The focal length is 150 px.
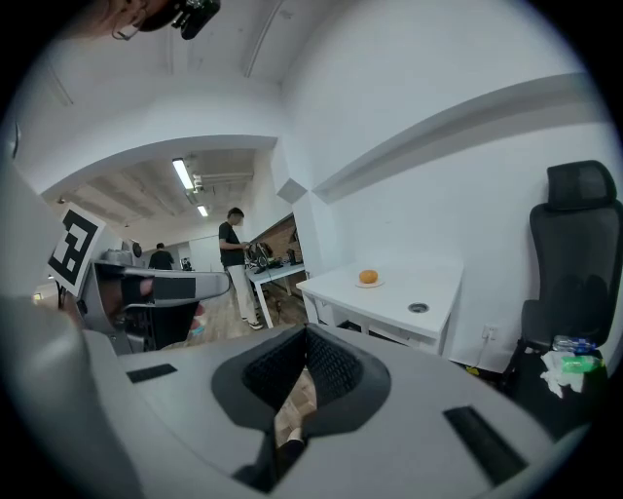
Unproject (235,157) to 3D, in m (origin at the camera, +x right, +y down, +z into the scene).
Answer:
(-1.602, -1.919, 2.595)

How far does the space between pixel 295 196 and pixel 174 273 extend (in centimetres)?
150.9

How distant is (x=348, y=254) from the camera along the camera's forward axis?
1315 millimetres

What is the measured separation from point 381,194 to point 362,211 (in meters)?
0.20

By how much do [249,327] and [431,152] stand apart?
8.413 ft

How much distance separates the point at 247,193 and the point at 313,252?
330.9 cm

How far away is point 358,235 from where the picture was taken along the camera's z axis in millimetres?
1178

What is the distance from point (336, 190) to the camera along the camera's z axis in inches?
50.10

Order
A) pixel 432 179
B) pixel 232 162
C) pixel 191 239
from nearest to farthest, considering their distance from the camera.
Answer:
pixel 432 179 → pixel 232 162 → pixel 191 239

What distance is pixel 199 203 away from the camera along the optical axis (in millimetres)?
3661

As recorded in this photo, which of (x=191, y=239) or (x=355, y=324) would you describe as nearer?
(x=355, y=324)

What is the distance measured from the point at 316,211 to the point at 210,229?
4.89m

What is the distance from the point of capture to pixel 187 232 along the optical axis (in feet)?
13.93

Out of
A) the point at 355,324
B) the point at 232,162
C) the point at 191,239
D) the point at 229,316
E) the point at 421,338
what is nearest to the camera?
the point at 421,338

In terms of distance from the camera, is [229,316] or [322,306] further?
[229,316]

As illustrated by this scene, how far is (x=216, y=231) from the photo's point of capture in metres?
4.71

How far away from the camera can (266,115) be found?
123.0cm

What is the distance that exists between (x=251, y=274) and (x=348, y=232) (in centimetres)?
139.1

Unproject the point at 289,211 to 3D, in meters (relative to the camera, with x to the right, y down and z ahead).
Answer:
(-0.289, -0.501, 1.899)

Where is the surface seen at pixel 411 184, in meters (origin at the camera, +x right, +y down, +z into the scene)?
(0.597, -0.384, 0.741)

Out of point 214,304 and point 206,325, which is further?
point 214,304

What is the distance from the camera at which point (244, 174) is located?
9.918 feet

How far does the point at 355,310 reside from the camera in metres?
0.53
